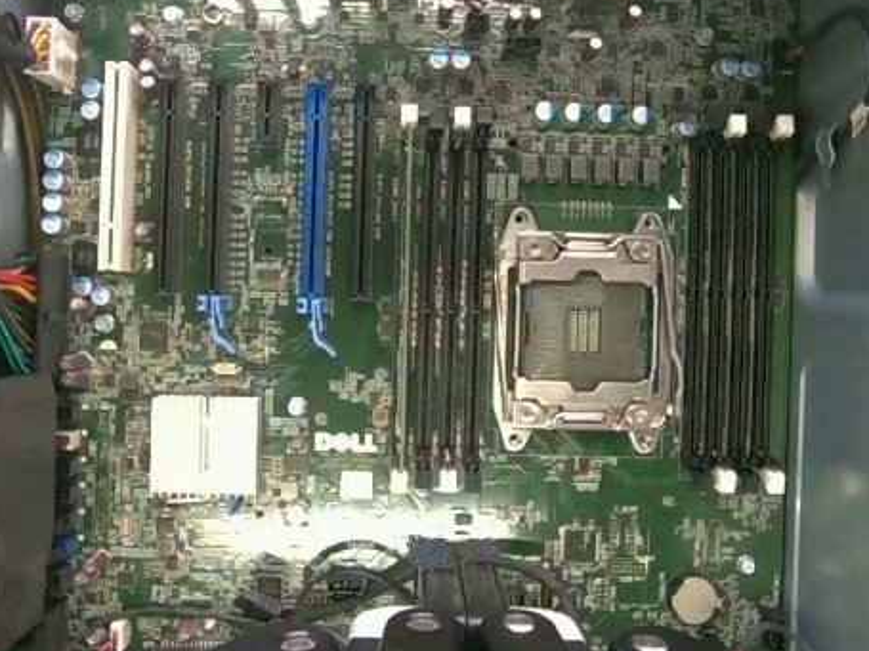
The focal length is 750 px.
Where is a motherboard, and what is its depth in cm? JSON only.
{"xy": [432, 256], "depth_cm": 32.4}
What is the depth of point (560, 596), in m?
0.313
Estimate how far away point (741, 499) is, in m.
0.328
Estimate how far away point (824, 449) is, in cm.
30.5
